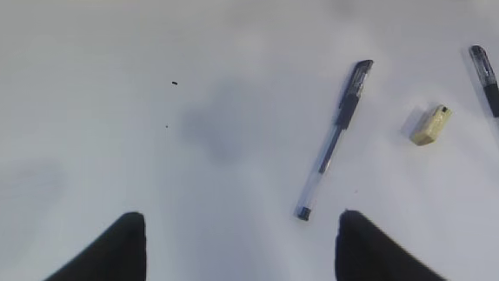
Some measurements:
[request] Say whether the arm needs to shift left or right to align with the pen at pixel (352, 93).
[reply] right
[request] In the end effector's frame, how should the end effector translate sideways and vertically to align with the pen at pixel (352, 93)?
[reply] 0.095 meters to the right / 0.028 meters down
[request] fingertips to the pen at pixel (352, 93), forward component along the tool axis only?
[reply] 0.244 meters
